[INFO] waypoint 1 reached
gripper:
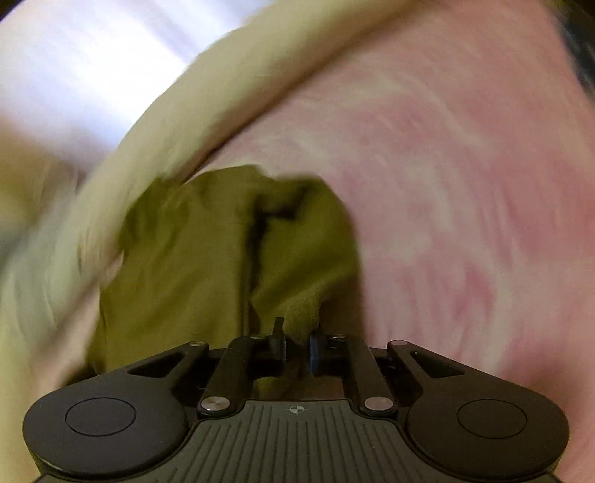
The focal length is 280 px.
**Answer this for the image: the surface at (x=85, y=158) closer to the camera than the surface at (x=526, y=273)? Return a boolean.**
false

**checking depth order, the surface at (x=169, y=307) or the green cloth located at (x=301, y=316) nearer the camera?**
the green cloth located at (x=301, y=316)

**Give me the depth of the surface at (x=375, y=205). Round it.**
0.17 meters

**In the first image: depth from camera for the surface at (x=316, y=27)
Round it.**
0.29 meters

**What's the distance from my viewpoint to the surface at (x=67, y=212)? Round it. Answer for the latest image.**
0.58 meters

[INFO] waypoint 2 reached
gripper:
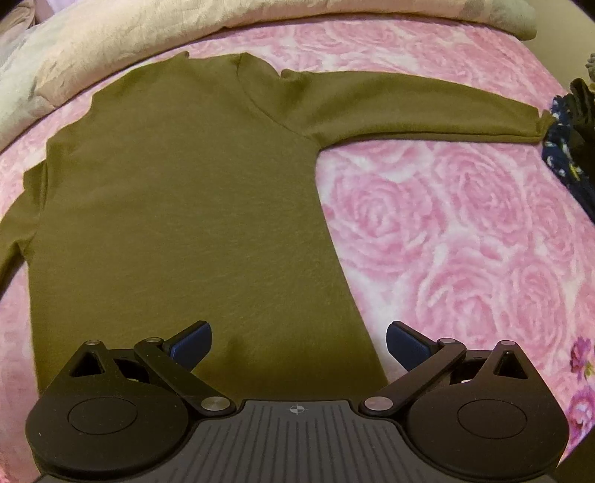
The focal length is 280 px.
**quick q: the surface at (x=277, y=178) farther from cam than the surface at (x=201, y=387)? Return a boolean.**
true

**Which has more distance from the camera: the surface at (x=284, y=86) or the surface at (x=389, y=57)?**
the surface at (x=389, y=57)

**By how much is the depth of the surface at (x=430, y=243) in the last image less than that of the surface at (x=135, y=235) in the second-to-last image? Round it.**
0.15 meters

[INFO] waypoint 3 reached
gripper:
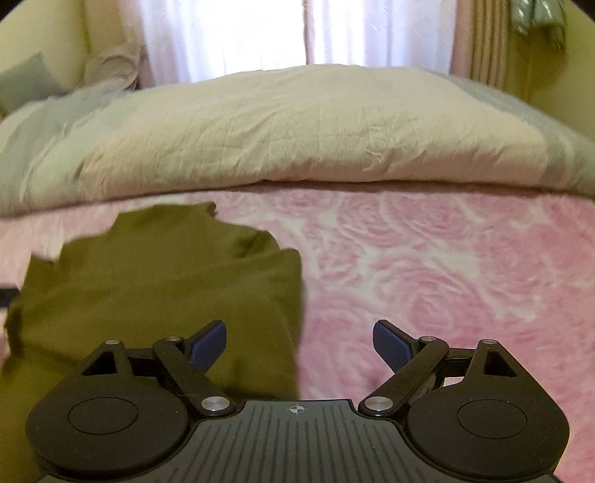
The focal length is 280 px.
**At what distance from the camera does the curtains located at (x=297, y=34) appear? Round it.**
1.00 meters

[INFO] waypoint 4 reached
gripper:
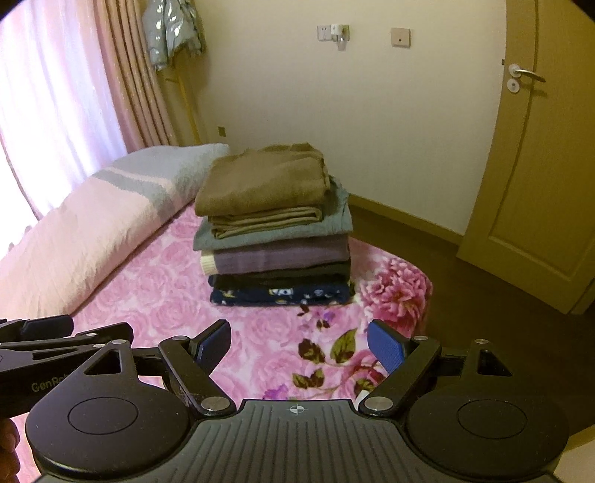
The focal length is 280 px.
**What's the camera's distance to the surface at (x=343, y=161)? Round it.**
1.58 meters

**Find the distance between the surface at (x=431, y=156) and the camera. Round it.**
1.21 meters

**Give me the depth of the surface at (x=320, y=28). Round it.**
1.06 meters

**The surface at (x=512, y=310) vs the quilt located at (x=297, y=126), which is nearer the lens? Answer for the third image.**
the surface at (x=512, y=310)

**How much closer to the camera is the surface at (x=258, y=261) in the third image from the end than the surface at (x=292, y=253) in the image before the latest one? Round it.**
0.05 meters

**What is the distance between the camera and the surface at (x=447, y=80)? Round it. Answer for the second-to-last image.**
0.64 meters

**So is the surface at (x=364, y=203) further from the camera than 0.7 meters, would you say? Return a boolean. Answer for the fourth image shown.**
true

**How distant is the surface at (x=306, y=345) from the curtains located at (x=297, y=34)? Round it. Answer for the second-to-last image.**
1.38 meters

